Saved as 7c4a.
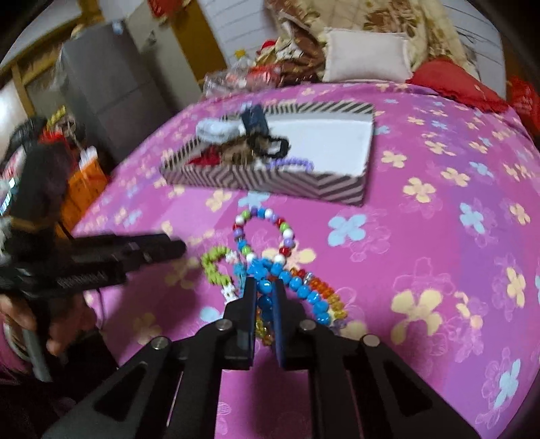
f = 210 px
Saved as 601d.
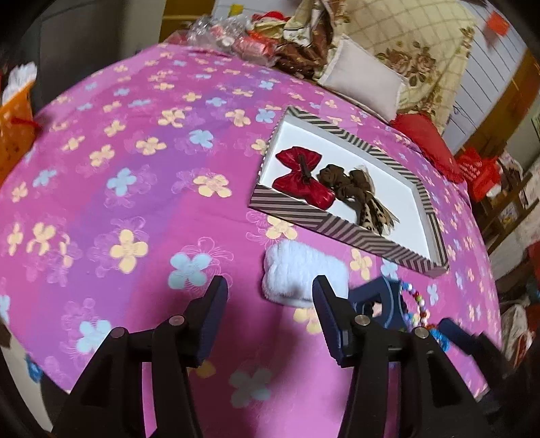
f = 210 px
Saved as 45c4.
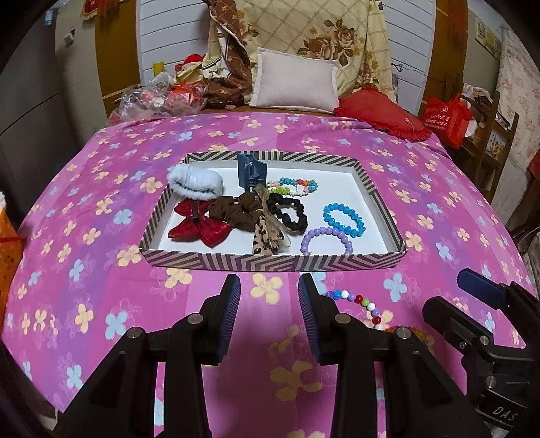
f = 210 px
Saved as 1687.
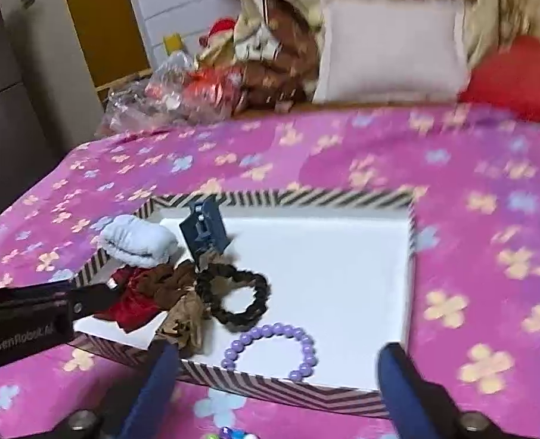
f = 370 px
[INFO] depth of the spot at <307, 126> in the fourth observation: 679 mm.
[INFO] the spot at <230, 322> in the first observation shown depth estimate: 80 mm.
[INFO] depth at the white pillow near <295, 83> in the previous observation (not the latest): 766 mm.
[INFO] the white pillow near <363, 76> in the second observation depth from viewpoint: 722 mm.
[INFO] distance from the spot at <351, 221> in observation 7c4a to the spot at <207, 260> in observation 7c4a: 140 mm.
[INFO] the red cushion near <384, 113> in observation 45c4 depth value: 639 mm.
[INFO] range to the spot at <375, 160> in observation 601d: 373 mm.
